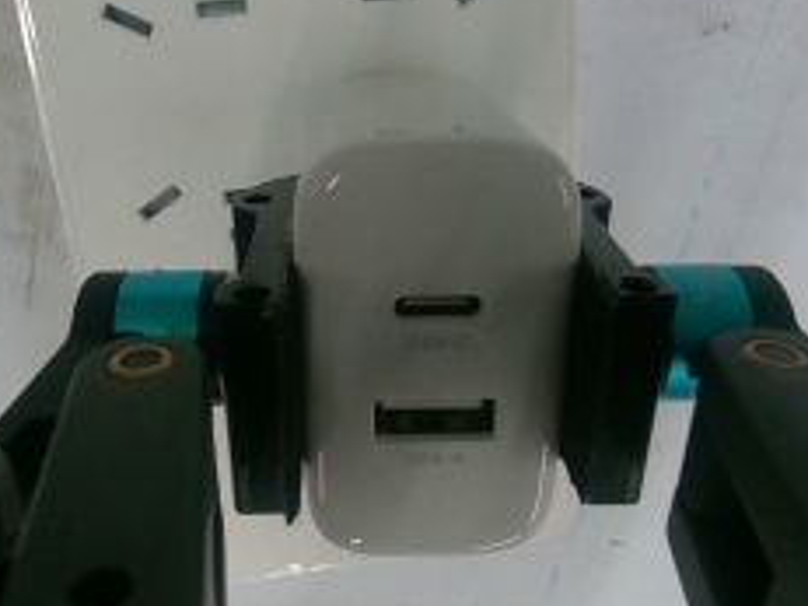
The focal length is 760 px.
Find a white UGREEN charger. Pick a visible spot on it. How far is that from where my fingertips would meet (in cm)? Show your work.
Where the fingertips would meet: pixel (412, 327), depth: about 11.2 cm
White UGREEN charger: pixel (438, 201), depth: about 7.6 cm
Ahead = object depth - fingertip depth = 7.6 - 11.2 = -3.6 cm
Right of the fingertips: about 0.0 cm
Down from the fingertips: about -1.5 cm
Total distance = sqrt(ahead^2 + right^2 + down^2) = sqrt((-3.6)^2 + 0.0^2 + (-1.5)^2) = 3.9 cm
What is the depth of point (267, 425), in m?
0.07
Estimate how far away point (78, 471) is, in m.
0.06
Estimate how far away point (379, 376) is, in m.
0.08
